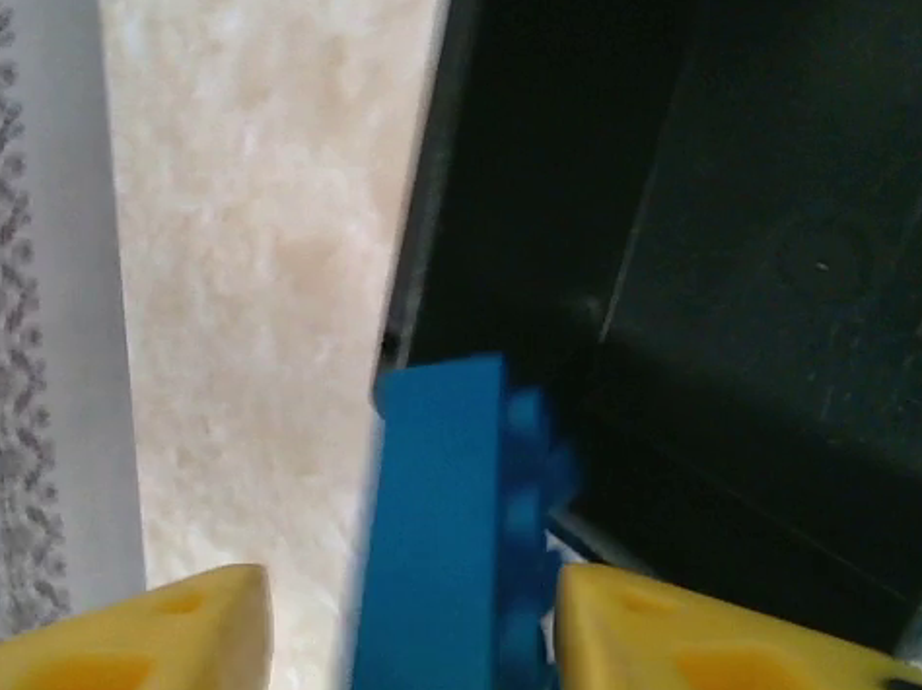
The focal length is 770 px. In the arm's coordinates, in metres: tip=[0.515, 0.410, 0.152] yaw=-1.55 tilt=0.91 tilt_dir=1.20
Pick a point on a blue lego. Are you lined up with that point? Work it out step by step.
Blue lego: at (461, 570)
Spot straight below the gripper: (414, 600)
Gap right in the picture: about 0.003 m
Gap up in the picture: about 0.004 m
Picture right, in the arm's axes = (cos(yaw), sin(yaw)) = (cos(-1.55), sin(-1.55)) = (0.021, -1.000)
Picture up, in the arm's axes = (-sin(yaw), cos(yaw)) = (1.000, 0.021)
Move = gap right * picture right + gap up * picture up = 0.003 * (0.021, -1.000) + 0.004 * (1.000, 0.021) = (0.004, -0.003) m
Goal = tip + move = (0.515, 0.410) + (0.004, -0.003) = (0.519, 0.407) m
Length of the move = sqrt(0.004^2 + (-0.003)^2) = 0.005 m
Lined up (within 0.02 m)? 0.005 < 0.02, so yes
